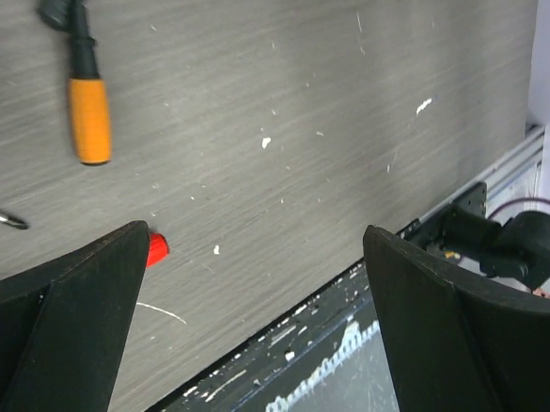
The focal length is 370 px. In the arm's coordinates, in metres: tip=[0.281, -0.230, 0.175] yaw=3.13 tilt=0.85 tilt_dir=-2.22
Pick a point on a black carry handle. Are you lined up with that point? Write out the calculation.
Black carry handle: pixel (55, 3)
Where the gripper would land if lowered straight down: (139, 169)
Error right in the picture ≈ -0.048 m
Error up in the picture ≈ 0.104 m
Picture right, in the arm's axes = (cos(yaw), sin(yaw)) = (cos(3.13), sin(3.13)) = (-1.000, 0.012)
Picture up, in the arm's axes = (-sin(yaw), cos(yaw)) = (-0.012, -1.000)
Move = error right × picture right + error up × picture up = -0.048 × (-1.000, 0.012) + 0.104 × (-0.012, -1.000) = (0.047, -0.105) m
New position = tip + move = (0.281, -0.230) + (0.047, -0.105) = (0.328, -0.335) m
Distance to move = √(0.047² + (-0.105)²) = 0.115 m
Lined up (within 0.02 m)? 0.115 ≥ 0.02, so no
